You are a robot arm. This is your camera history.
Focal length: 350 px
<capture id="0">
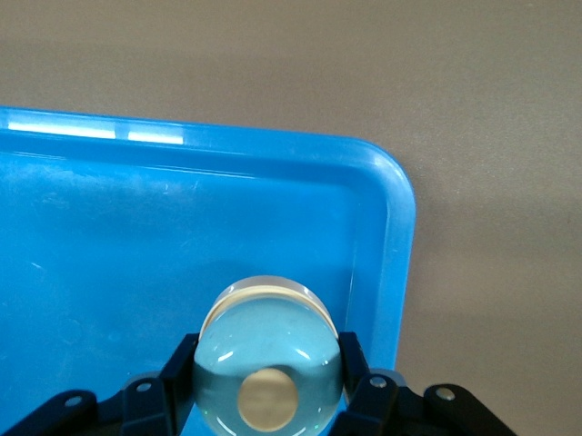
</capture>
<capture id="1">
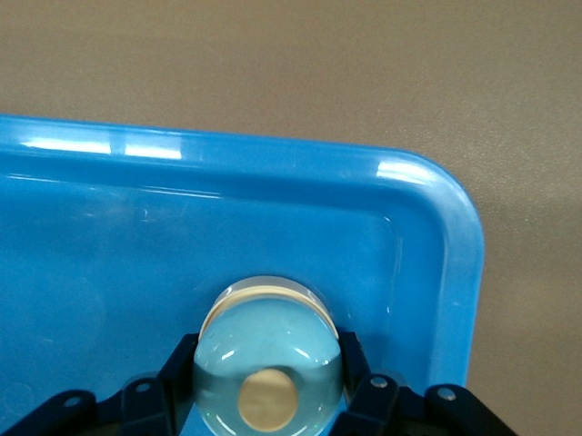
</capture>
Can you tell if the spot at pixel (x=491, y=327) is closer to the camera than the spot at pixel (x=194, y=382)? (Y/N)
N
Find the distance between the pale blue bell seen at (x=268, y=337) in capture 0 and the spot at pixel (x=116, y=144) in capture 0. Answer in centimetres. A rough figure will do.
13
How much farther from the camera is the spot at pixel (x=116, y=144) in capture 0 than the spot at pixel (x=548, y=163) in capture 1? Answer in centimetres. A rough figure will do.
3
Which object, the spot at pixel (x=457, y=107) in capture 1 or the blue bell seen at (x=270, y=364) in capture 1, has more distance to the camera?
spot at pixel (x=457, y=107) in capture 1
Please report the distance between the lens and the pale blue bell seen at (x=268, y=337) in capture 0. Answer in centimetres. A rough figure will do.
12
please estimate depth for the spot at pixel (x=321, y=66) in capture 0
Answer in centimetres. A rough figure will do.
20
